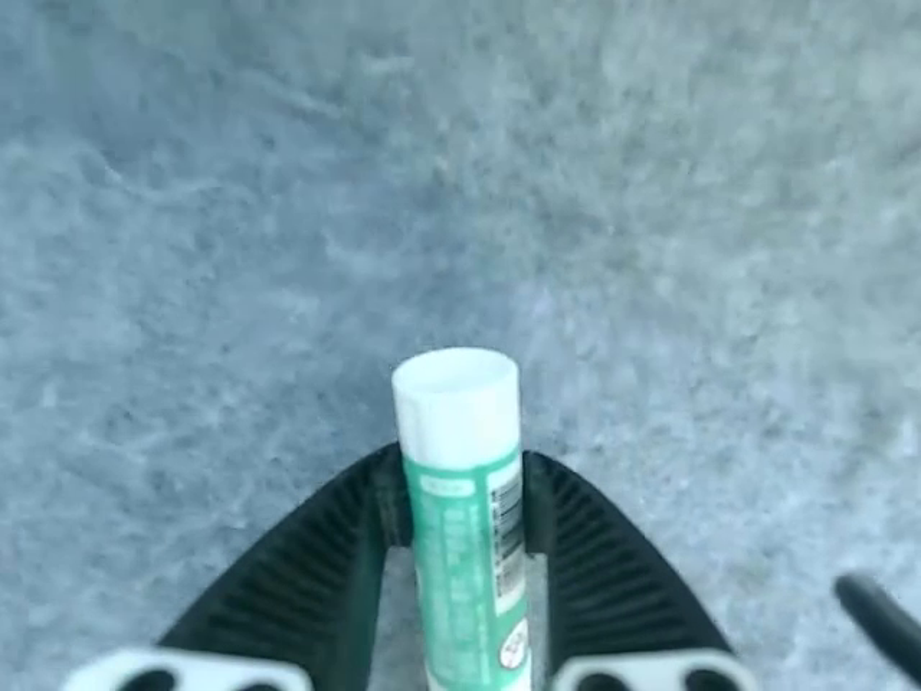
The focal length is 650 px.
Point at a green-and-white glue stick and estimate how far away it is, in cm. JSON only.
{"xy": [456, 419], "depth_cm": 10.6}
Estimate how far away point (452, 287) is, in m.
0.127
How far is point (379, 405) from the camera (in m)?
0.135
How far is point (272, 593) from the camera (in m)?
0.089
